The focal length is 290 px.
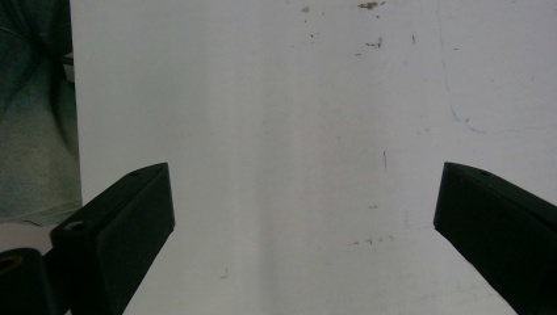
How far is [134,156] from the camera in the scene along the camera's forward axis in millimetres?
220

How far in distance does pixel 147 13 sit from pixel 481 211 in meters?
0.252

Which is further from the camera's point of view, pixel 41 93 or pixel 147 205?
pixel 41 93

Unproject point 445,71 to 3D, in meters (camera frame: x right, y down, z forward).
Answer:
(0.144, -0.074, 0.244)

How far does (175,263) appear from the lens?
21.9cm

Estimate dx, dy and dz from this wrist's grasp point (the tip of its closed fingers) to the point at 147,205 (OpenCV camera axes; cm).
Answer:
(-4.5, 0.7, -3.4)

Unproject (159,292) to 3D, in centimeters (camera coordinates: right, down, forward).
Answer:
(-9.0, 10.3, 21.7)

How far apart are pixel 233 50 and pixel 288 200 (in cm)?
12.8

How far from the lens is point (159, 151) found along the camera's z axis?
22.1cm

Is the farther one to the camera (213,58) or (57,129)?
(57,129)

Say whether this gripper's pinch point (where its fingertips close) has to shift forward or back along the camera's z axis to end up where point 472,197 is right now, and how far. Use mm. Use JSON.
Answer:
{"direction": "back", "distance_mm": 32}

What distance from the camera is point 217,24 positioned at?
0.229 metres

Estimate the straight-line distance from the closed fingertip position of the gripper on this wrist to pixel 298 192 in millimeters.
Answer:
118

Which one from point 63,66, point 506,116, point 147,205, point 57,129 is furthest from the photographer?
point 63,66

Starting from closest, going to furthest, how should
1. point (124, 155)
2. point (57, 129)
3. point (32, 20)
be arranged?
point (124, 155)
point (57, 129)
point (32, 20)

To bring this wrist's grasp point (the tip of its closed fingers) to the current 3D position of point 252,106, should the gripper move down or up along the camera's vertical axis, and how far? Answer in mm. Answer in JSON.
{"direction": "up", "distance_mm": 47}

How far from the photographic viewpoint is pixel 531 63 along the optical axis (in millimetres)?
251

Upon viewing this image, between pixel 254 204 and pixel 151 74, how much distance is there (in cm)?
13.0

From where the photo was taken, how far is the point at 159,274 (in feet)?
0.713

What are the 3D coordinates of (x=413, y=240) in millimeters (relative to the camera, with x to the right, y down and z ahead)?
(112, 69, 235)

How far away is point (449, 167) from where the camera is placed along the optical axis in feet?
0.295

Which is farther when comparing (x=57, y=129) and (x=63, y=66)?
(x=63, y=66)

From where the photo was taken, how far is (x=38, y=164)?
305 mm

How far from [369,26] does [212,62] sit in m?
0.135

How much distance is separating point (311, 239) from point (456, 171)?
0.513 feet

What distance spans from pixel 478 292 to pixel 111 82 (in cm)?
34.5

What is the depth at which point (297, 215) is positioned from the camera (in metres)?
0.228
